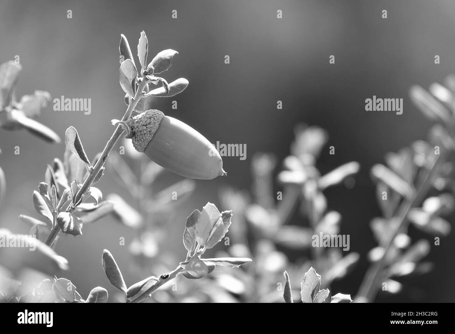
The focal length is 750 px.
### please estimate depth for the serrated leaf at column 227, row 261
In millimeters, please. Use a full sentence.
In camera coordinates, the serrated leaf at column 227, row 261 has a depth of 193 mm.

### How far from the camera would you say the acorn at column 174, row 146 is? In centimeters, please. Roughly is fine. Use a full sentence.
The camera is separated from the acorn at column 174, row 146 by 21 cm.

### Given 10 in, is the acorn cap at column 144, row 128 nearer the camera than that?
Yes.

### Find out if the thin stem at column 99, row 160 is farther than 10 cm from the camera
Yes.

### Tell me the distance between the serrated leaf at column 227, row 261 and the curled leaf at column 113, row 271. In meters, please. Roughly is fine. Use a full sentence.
Going straight from the serrated leaf at column 227, row 261 to the curled leaf at column 113, row 271 covers 0.03 m.

